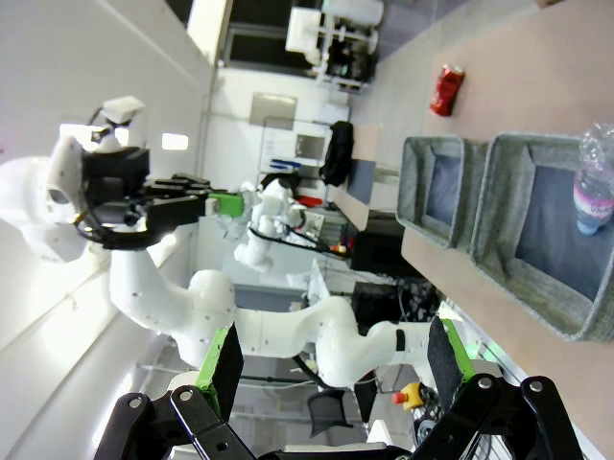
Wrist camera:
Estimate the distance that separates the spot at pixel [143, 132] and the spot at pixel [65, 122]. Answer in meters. 1.26 m
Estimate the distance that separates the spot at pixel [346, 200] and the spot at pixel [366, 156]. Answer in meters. 0.43 m
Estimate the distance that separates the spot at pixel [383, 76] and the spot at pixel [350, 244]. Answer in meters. 2.98 m
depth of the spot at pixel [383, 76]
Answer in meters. 4.03 m
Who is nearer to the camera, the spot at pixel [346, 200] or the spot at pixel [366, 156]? The spot at pixel [366, 156]
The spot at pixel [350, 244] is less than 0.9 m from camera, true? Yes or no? No
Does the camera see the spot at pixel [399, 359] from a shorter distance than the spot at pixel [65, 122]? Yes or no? Yes
